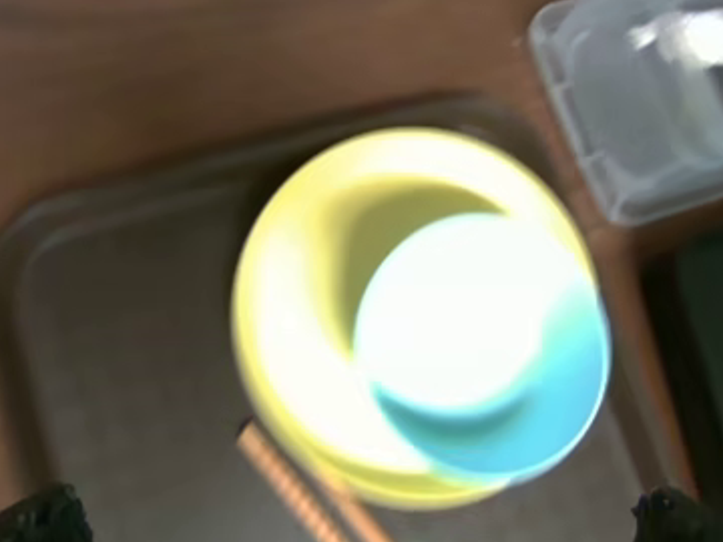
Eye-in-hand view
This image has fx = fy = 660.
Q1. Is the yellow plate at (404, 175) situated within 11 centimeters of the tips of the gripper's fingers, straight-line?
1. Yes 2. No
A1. 2. No

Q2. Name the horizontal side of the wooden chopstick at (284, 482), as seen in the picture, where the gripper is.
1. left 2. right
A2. 2. right

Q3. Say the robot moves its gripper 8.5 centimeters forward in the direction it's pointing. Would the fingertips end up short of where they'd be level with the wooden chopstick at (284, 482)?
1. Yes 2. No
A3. 1. Yes

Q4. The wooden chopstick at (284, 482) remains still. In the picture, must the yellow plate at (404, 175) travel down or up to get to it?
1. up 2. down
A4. 2. down

